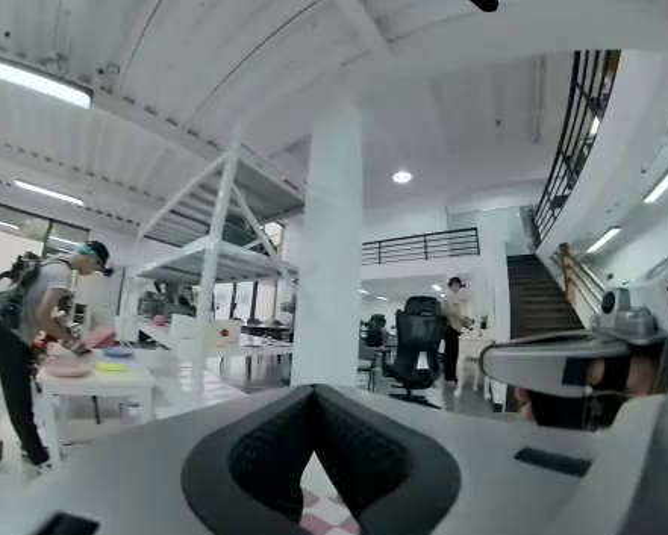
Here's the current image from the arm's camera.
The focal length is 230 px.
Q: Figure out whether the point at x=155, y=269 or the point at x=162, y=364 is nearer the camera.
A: The point at x=155, y=269.
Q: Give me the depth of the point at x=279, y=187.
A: About 3.9 ft.
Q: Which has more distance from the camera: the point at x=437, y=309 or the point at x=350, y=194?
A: The point at x=437, y=309.
